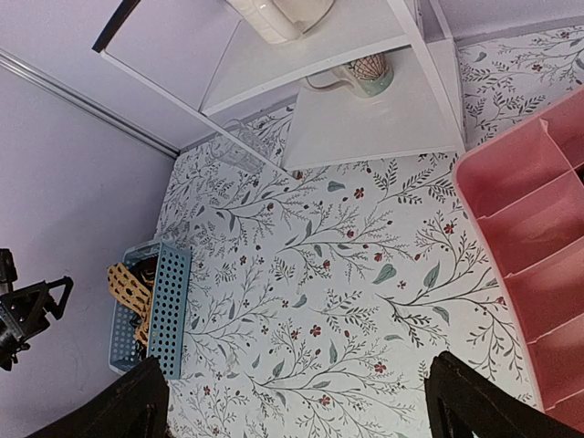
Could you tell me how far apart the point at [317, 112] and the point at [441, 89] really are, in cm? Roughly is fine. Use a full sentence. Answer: The vector from the point at [317, 112] to the point at [441, 89] has a length of 28 cm.
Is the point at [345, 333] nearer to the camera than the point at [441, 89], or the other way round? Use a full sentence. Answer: Between the point at [441, 89] and the point at [345, 333], the one that comes first in depth is the point at [441, 89].
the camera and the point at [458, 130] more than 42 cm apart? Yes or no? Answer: no
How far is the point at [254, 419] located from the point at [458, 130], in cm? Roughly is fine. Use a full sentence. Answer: The Euclidean distance from the point at [254, 419] to the point at [458, 130] measures 48 cm.
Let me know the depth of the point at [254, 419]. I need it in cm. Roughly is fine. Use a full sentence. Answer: Measured from the camera, the point at [254, 419] is 40 cm away.
